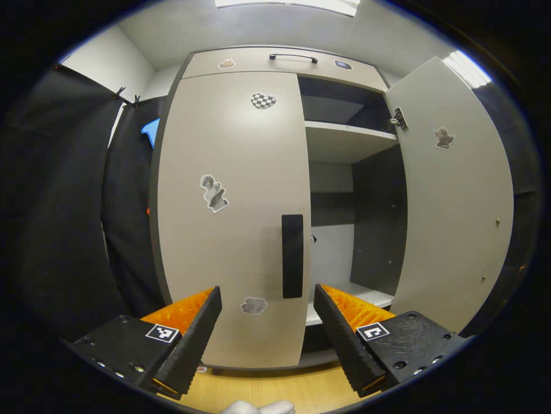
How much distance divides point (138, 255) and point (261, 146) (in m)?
0.783

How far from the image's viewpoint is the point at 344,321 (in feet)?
0.271

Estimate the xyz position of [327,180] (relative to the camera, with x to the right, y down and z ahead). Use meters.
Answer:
(0.169, -0.096, 0.574)

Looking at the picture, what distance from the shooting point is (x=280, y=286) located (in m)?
0.285

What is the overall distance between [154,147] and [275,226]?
25.9 cm

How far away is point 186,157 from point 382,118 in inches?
17.67

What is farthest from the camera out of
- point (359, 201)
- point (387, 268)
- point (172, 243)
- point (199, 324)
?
point (359, 201)

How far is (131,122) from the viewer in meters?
0.635

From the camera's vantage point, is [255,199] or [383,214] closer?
[255,199]

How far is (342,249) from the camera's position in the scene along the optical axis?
584mm

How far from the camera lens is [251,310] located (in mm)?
277

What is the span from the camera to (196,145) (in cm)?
26.4

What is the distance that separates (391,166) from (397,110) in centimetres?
15.8

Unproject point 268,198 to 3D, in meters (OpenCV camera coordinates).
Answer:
(-0.010, -0.015, 0.283)

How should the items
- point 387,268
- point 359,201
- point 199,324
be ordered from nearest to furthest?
point 199,324 < point 387,268 < point 359,201

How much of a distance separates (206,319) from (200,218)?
0.194 m

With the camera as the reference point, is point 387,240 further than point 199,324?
Yes

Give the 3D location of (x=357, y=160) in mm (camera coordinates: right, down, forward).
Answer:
(258, -165, 519)

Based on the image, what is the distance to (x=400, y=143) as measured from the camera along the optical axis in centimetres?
31.5

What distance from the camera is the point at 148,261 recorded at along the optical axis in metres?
0.646

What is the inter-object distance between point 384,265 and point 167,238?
500 mm

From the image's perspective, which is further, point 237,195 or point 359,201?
point 359,201

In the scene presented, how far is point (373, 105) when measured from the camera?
1.217 ft
